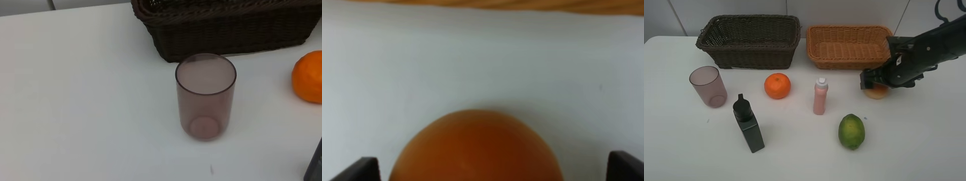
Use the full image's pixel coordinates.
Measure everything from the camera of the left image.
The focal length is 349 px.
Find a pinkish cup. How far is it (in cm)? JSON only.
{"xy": [206, 96], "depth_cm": 37.6}
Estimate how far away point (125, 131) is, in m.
0.472
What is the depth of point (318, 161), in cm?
36.6
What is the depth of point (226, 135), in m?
0.461
